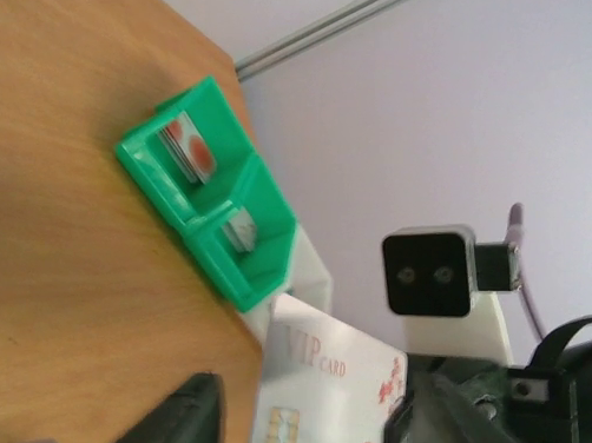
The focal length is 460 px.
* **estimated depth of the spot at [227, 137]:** 62.2 centimetres.
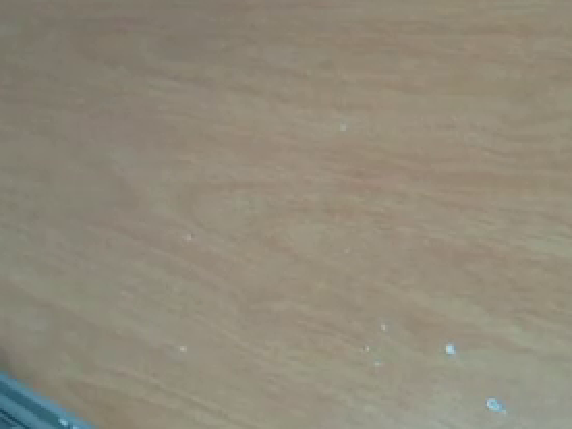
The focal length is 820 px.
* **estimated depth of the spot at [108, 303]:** 49.8 centimetres.
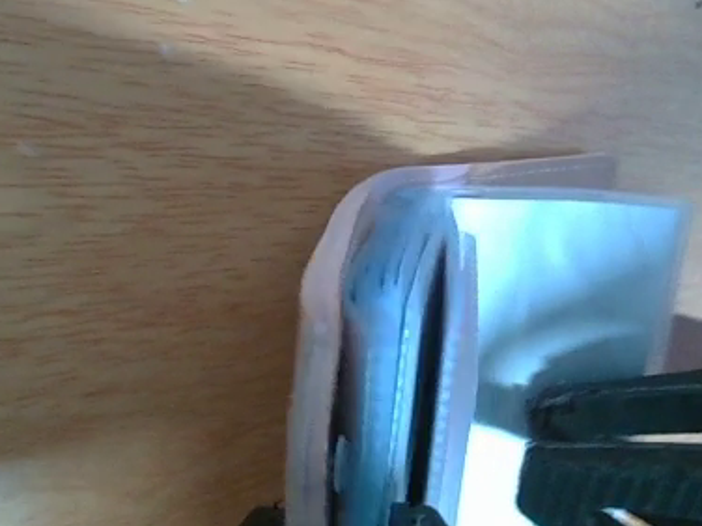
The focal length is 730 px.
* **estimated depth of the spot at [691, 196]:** 23.6 centimetres.
